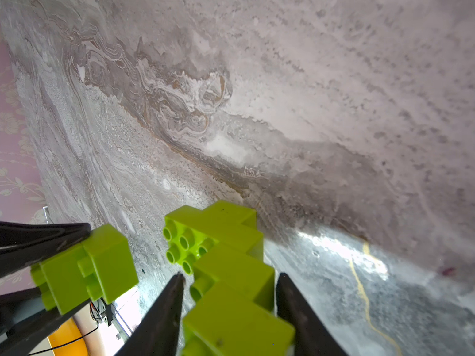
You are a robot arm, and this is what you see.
Q1. I need to center on the lime-green brick @ (92, 270). Shift left or right?
A1. left

Q2. What is the distance that the fingertips are from the lego @ (225, 266)? I need it in meters.
A2. 0.009 m

Q3. fingertips to the lime-green brick @ (92, 270), forward component along the gripper's axis only? I need it in meters.
A3. 0.017 m

